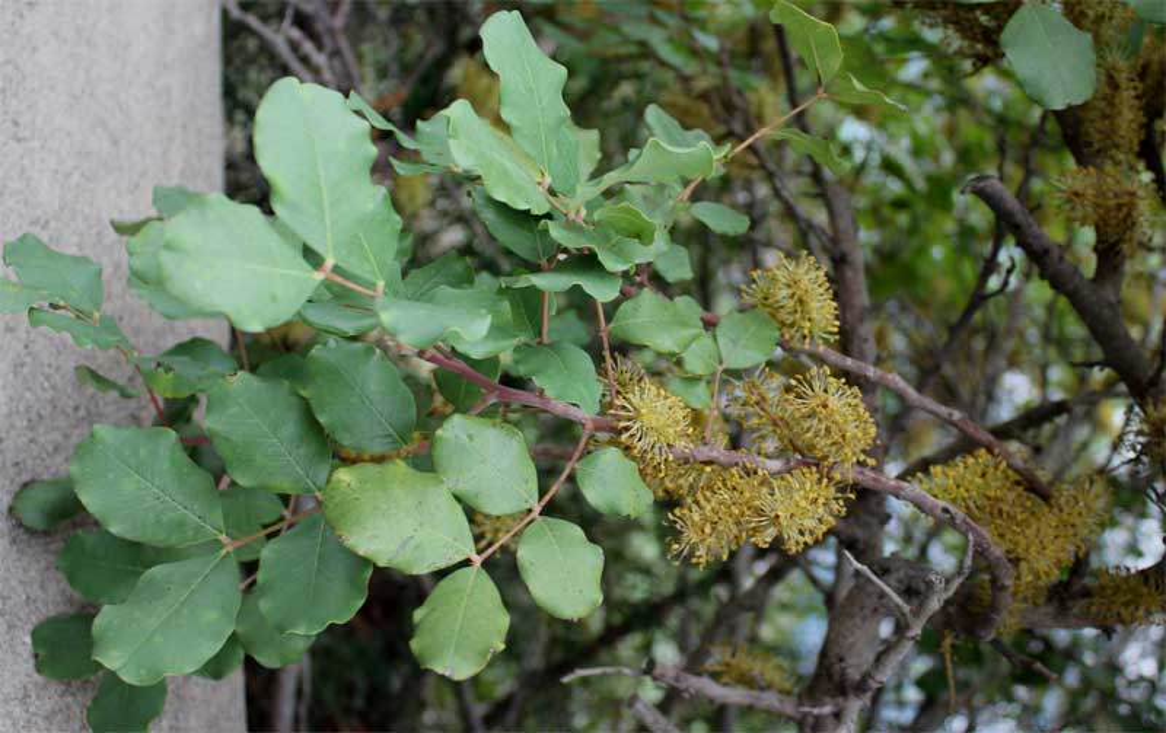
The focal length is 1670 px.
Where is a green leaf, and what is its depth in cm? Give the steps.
Pixel: (318, 168)
Edges: (284, 77), (360, 273)
Apparent size = √((360 − 284)² + (273 − 77)²) = 210 px
Real size ≈ 5.6 cm
Depth = focal length × real size / apparent size = 1670 × 5.6 / 210 = 44.5 cm
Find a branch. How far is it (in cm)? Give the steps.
Pixel: (713, 691)
Edges: (564, 676), (832, 711)
Apparent size = √((832 − 564)² + (711 − 676)²) = 270 px
Real size ≈ 10.2 cm
Depth = focal length × real size / apparent size = 1670 × 10.2 / 270 = 63.1 cm
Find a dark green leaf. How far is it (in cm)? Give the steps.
Pixel: (146, 487)
Edges: (77, 448), (222, 531)
Apparent size = √((222 − 77)² + (531 − 448)²) = 167 px
Real size ≈ 5.2 cm
Depth = focal length × real size / apparent size = 1670 × 5.2 / 167 = 52.0 cm
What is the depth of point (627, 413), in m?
0.512
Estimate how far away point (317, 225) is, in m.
0.450
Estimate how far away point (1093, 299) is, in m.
0.661
